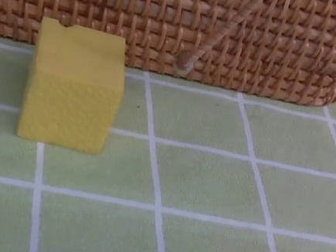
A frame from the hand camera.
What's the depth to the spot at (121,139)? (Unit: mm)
The spot at (121,139) sits about 305 mm away.

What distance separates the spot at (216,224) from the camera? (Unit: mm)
I'd say 290 mm.

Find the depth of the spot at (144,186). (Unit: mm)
It's 290 mm away.

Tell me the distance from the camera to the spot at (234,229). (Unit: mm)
I'd estimate 291 mm.

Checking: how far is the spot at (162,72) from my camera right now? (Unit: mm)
I'd say 327 mm.

